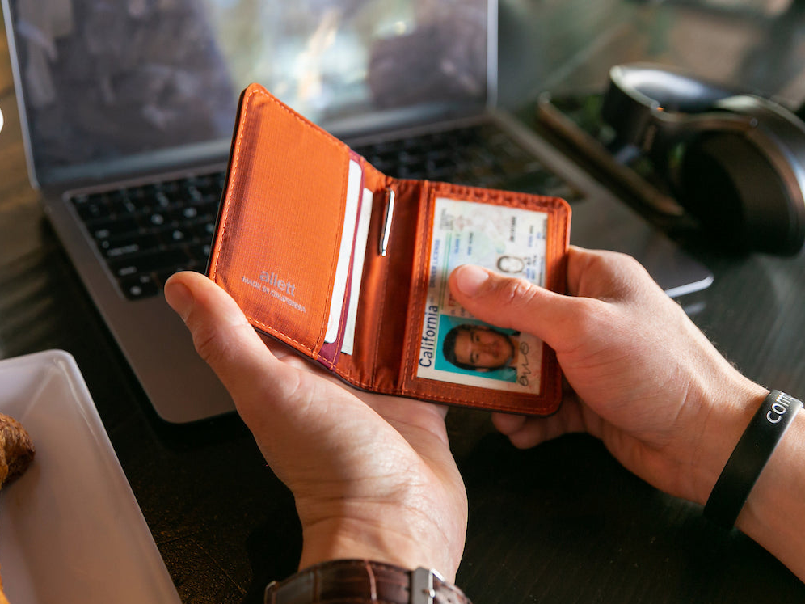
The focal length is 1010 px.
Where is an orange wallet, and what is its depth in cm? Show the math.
Position in the image: (380, 265)
Edges: (225, 178), (560, 373)
Apparent size = √((560 − 225)² + (373 − 178)²) = 388 px
Real size ≈ 18.0 cm
Depth = focal length × real size / apparent size = 1010 × 18.0 / 388 = 46.9 cm
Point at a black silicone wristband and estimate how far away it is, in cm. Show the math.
Position in the image: (750, 458)
Edges: (714, 521), (786, 394)
Apparent size = √((786 − 714)² + (521 − 394)²) = 146 px
Real size ≈ 6.5 cm
Depth = focal length × real size / apparent size = 1010 × 6.5 / 146 = 45.0 cm
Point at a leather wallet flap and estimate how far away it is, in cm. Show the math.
Position in the image: (282, 220)
Edges: (278, 100), (288, 343)
Apparent size = √((288 − 278)² + (343 − 100)²) = 243 px
Real size ≈ 10.5 cm
Depth = focal length × real size / apparent size = 1010 × 10.5 / 243 = 43.6 cm
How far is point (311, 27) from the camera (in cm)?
61.6
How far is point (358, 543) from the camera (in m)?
0.390
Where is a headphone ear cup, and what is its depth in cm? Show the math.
Position in the image: (735, 193)
Edges: (689, 141), (782, 246)
Apparent size = √((782 − 689)² + (246 − 141)²) = 140 px
Real size ≈ 8.2 cm
Depth = focal length × real size / apparent size = 1010 × 8.2 / 140 = 59.2 cm
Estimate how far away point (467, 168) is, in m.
0.641
